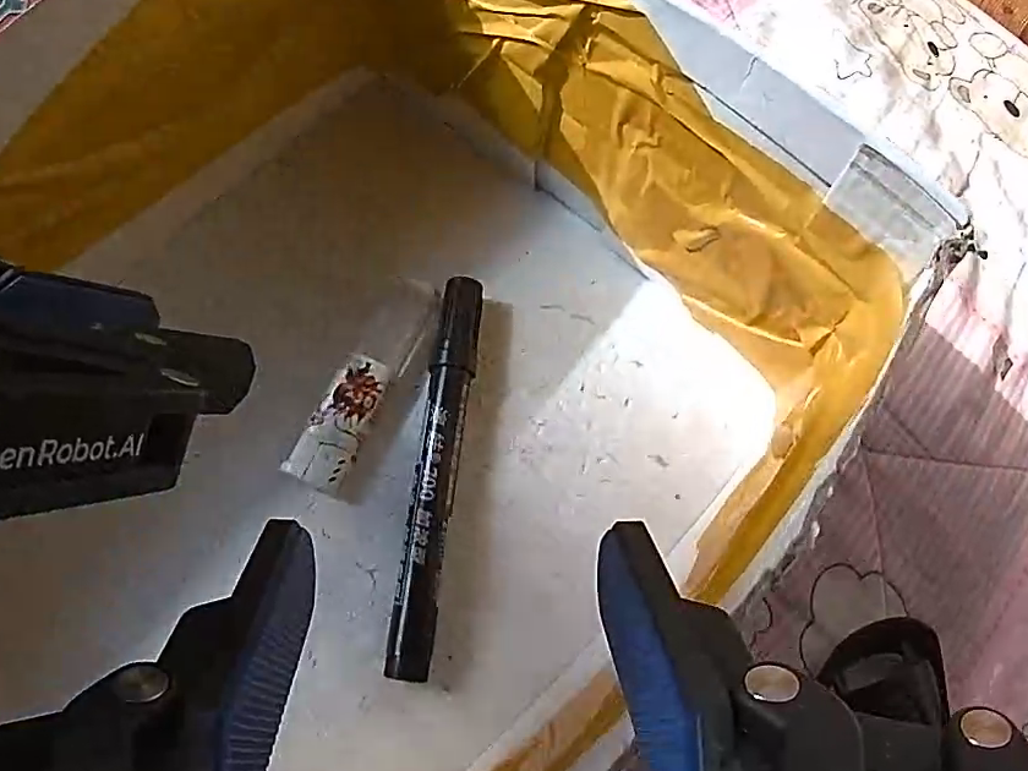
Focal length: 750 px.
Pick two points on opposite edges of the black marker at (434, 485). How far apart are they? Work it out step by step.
Physical span: about 13.4 cm
Edges: (405, 680), (466, 278)
Apparent span = sqrt((466 - 405)^2 + (680 - 278)^2) = 407 px
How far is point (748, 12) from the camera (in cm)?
33.0
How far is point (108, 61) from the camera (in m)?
0.21
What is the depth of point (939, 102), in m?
0.31
